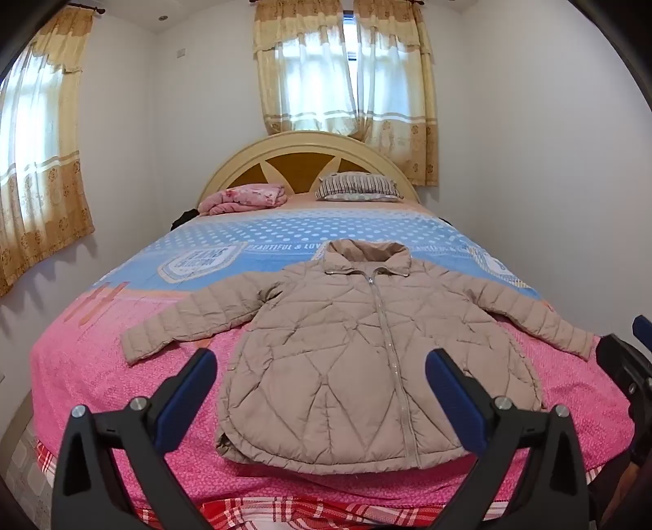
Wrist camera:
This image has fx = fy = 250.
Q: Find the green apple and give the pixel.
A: Not found.
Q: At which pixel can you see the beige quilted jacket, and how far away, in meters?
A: (334, 318), 0.46m
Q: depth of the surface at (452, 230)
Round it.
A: 1.08m.
